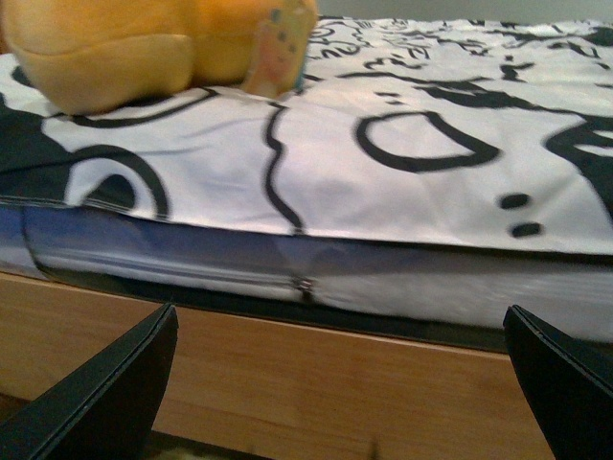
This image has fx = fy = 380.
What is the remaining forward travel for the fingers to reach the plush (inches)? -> Roughly 6.9 inches ahead of the tips.
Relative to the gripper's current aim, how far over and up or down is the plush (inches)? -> Shift 5.3 inches to the left and 1.9 inches up.
